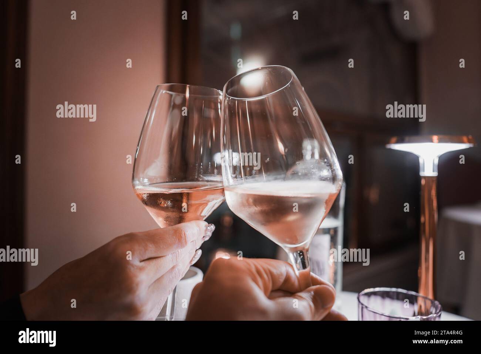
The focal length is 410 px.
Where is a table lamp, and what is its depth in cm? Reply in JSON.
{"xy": [429, 194], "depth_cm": 51.2}
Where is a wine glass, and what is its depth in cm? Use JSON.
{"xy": [180, 158], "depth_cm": 42.3}
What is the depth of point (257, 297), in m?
0.323
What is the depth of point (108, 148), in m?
0.595
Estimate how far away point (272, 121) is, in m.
0.346
